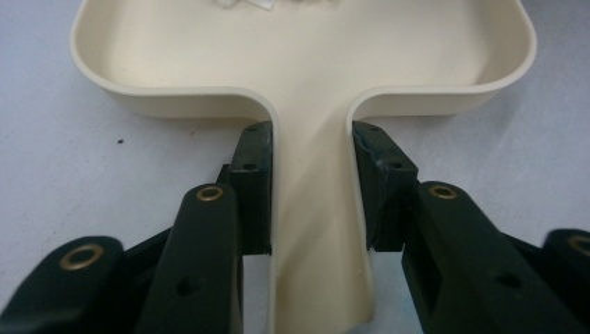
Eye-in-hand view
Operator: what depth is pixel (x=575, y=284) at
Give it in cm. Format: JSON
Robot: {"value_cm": 5.5}
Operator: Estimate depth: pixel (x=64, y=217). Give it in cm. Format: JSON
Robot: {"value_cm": 11.8}
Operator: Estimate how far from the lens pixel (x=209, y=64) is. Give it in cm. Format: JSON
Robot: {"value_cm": 12.1}
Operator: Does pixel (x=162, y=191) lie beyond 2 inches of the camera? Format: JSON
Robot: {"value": true}
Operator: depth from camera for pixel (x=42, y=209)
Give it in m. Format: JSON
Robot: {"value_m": 0.118}
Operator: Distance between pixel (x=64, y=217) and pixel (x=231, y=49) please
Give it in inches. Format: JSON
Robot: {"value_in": 3.7}
